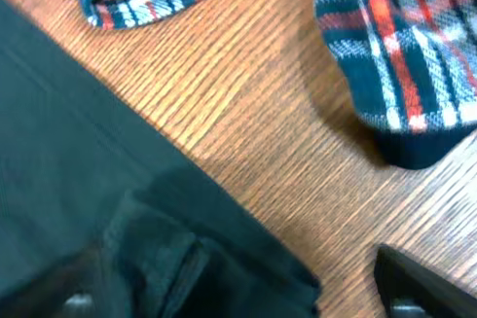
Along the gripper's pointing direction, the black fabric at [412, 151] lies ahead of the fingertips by 0.023 m.
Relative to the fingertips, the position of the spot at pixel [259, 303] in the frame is lower.
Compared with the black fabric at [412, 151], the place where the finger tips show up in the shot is lower.
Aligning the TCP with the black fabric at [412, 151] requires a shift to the right.
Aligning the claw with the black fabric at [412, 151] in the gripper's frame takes 0.056 m to the right and 0.025 m up.
